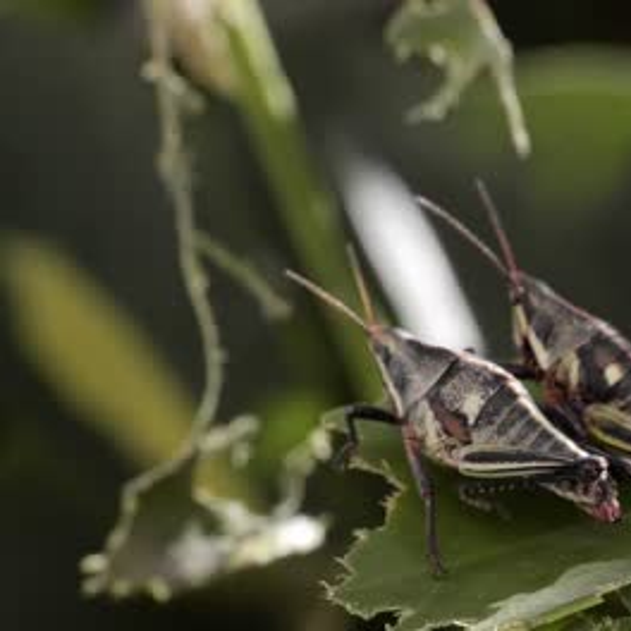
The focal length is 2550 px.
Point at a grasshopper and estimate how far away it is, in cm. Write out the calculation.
Location: (469, 424)
Edge pixels: (288, 273), (617, 519)
Size in pixels = √((617 − 288)² + (519 − 273)²) = 411 px
True size ≈ 2.7 cm
Distance from the camera = focal length × true size ÷ size in pixels = 2550 × 2.7 ÷ 411 = 16.8 cm
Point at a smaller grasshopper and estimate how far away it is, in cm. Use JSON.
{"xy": [605, 381], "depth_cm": 17.4}
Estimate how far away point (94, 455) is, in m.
0.256
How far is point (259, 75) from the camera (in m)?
0.236
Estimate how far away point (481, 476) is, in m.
0.165
